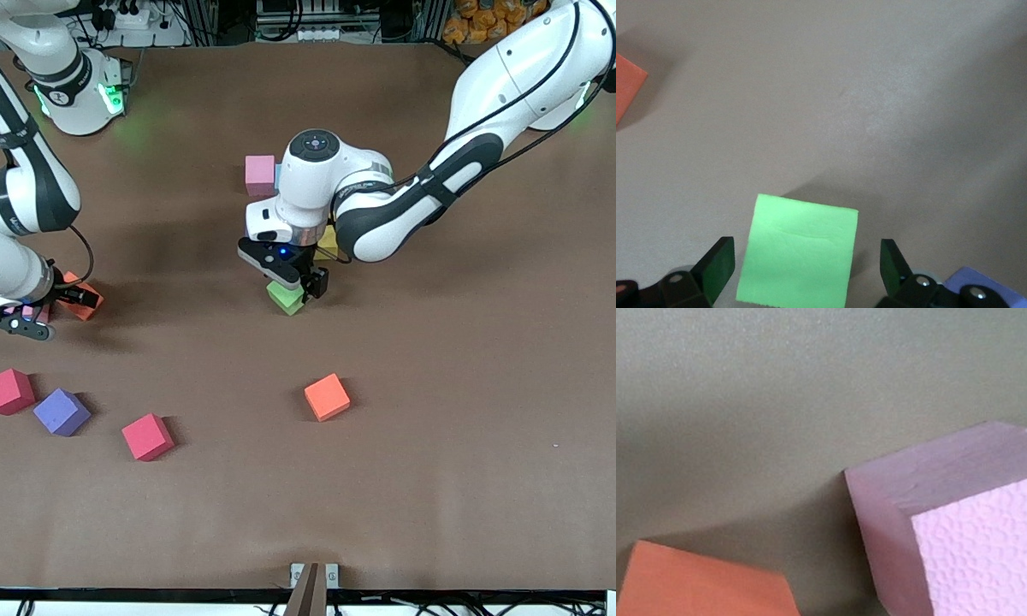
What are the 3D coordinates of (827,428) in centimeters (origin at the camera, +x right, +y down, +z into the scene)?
(0.2, -1.2, 18.4)

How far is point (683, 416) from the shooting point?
17.0 centimetres

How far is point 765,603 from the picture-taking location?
0.159 metres

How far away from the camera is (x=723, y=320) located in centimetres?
16.7

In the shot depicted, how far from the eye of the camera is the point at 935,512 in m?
0.133

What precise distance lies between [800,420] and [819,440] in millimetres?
11

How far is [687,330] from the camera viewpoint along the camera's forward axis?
0.541 feet

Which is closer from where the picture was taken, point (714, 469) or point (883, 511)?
point (883, 511)

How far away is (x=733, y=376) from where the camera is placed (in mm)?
172

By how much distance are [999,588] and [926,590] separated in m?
0.021

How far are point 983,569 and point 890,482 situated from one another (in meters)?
0.040

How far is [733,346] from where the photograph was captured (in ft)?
0.557

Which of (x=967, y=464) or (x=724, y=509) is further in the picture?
(x=724, y=509)

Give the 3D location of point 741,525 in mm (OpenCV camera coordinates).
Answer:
(-30, 24, 184)

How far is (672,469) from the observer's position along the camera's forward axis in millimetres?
173

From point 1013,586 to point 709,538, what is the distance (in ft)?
0.337

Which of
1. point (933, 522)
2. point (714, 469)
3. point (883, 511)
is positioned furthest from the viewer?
point (714, 469)

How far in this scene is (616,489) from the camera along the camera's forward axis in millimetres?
170

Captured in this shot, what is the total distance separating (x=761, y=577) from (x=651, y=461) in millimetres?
59

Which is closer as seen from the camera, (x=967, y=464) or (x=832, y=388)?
(x=967, y=464)

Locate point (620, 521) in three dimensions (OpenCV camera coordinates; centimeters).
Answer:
(-7.3, 2.2, 17.2)

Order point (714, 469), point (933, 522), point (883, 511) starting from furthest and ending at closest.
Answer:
point (714, 469) → point (883, 511) → point (933, 522)
